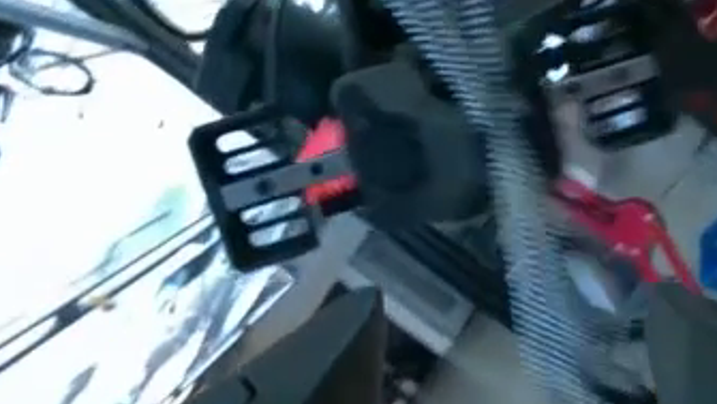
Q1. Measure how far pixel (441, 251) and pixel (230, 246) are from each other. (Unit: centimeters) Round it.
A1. ~55 centimeters

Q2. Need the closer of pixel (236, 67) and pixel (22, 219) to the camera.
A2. Pixel (236, 67)

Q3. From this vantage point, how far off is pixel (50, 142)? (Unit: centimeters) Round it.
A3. ~343 centimeters

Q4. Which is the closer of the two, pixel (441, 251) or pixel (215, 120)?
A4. Pixel (215, 120)

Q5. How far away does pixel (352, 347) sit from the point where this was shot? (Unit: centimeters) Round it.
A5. ~8 centimeters

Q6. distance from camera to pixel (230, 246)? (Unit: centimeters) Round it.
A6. ~26 centimeters

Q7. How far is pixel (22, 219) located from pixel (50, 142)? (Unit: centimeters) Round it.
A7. ~42 centimeters

